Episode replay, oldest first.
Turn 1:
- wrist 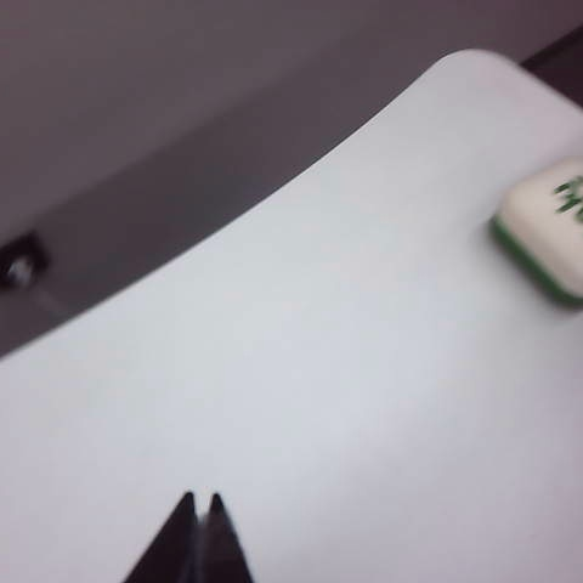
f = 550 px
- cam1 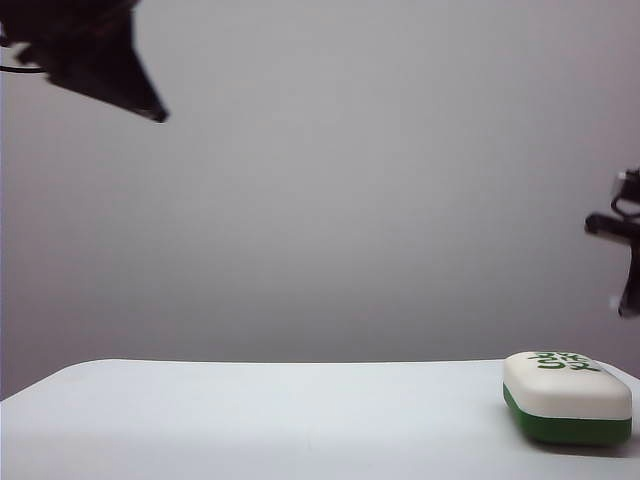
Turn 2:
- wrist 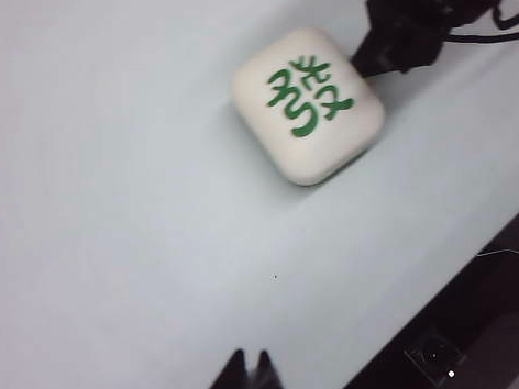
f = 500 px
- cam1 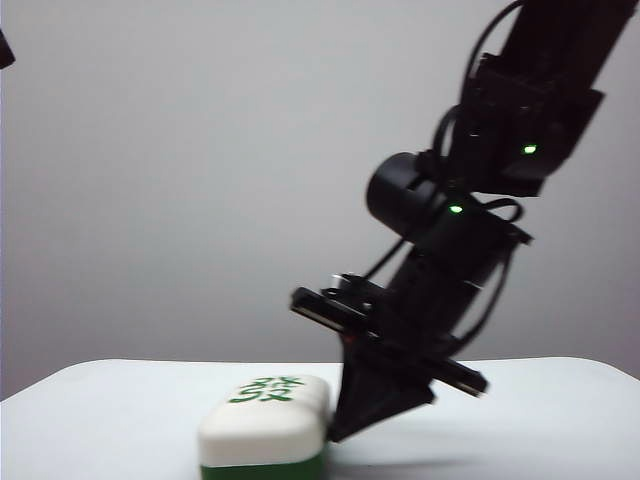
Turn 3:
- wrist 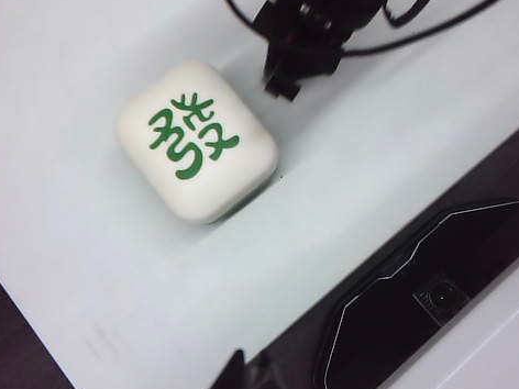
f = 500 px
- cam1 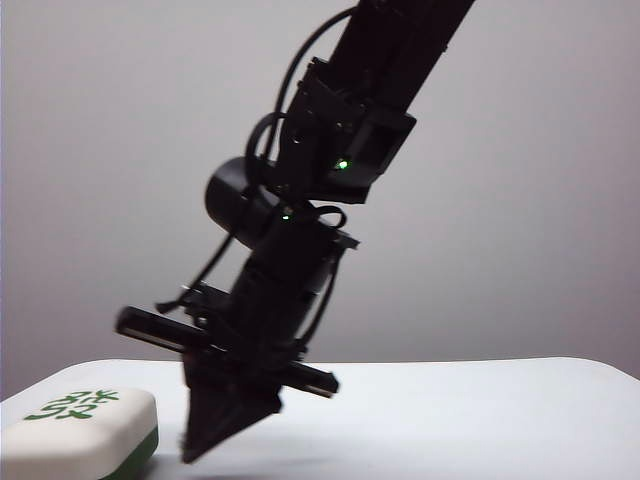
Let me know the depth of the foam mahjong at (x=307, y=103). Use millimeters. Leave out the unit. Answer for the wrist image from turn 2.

373

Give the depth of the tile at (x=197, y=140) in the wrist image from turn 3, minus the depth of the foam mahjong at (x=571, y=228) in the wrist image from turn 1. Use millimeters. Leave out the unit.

-59

